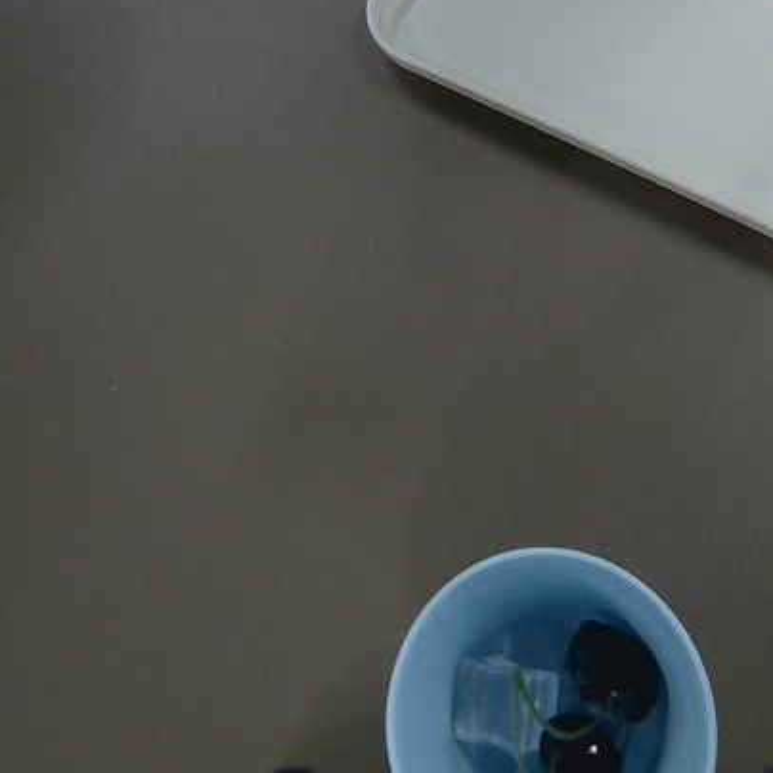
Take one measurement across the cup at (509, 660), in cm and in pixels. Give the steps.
True size ≈ 7.1 cm
Endpoints: (397, 660), (701, 660)
Apparent size = 701 - 397 = 304 px
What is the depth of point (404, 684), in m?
0.22
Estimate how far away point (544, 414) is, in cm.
31.7
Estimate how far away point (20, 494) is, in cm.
33.3
